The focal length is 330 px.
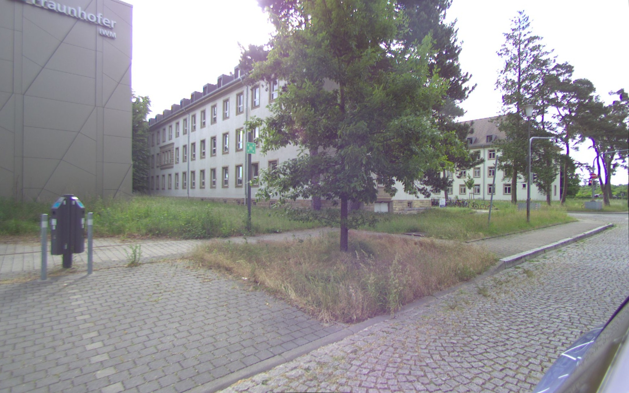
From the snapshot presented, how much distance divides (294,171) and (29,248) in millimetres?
6836

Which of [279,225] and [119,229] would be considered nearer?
[119,229]

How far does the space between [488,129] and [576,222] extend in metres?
61.9

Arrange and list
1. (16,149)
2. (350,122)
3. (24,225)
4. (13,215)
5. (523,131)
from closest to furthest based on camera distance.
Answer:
(350,122) < (24,225) < (13,215) < (16,149) < (523,131)

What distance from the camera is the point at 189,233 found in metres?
10.4

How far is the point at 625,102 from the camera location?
55.3 metres

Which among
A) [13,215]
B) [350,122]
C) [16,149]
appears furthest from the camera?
[16,149]

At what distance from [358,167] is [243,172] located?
25.9m

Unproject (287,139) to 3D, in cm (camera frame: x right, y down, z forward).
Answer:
(-59, -133, 848)

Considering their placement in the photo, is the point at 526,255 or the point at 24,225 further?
the point at 24,225

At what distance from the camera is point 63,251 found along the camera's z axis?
6224mm

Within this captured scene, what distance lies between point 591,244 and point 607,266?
4.38 m

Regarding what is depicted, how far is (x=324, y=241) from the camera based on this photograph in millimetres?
9009

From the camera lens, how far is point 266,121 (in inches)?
299

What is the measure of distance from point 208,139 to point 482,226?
32.1 meters

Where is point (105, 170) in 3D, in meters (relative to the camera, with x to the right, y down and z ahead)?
(-9.46, -1.00, 15.00)

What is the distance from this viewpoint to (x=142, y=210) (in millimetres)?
11730

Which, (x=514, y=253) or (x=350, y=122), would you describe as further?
(x=514, y=253)

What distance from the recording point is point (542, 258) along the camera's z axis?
8.00 meters

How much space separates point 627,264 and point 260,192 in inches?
325

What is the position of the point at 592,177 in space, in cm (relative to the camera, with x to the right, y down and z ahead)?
(3467, -173, 4002)

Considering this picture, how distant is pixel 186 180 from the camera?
138 feet

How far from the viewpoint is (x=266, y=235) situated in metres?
11.1
